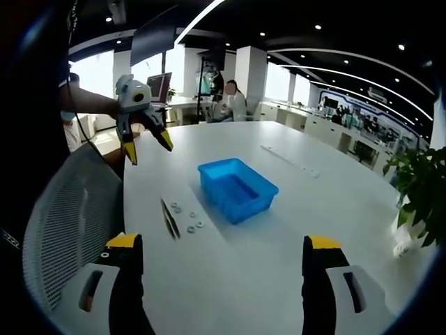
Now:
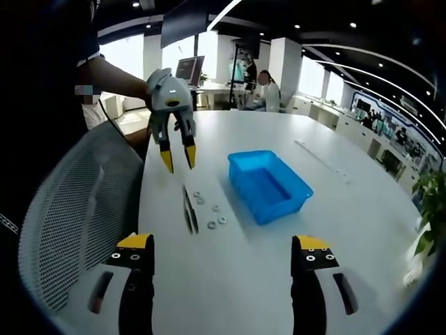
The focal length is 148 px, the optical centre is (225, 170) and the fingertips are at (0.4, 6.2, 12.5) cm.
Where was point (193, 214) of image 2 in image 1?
[173, 222]
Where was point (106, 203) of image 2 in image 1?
[94, 220]
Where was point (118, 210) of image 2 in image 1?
[105, 226]
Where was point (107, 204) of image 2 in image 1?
[96, 221]
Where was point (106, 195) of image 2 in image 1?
[94, 213]
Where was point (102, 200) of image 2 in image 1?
[90, 218]
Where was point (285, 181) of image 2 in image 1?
[252, 183]
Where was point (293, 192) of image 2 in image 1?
[260, 192]
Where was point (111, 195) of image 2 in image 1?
[98, 213]
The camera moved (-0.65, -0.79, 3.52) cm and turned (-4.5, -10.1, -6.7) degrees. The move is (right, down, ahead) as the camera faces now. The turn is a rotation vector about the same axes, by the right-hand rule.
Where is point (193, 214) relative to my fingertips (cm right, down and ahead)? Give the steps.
Match in image 1: (173, 222)
Lens distortion: too large to triangulate
Depth by eye: about 25.2 cm
Right of the camera: about -5.6 cm
Down from the camera: about 7.8 cm
Offset = (right, down, depth) - fingertips = (-5.6, 7.8, 25.2) - (0.4, 6.2, 12.5) = (-6.0, 1.6, 12.7) cm
Is that point where the fingertips would close? no
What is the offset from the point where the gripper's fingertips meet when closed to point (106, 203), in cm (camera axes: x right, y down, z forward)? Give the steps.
Match in image 1: (94, 220)
Lens distortion: too large to triangulate
Depth by eye: about 19.8 cm
Right of the camera: about -21.5 cm
Down from the camera: about 6.0 cm
Offset = (right, down, depth) - fingertips = (-21.5, 6.0, 19.8) - (0.4, 6.2, 12.5) = (-21.9, -0.2, 7.3) cm
Is that point where the fingertips would close? no
